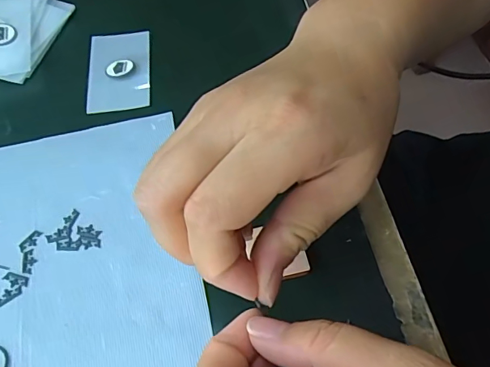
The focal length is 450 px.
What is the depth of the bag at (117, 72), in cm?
30.5
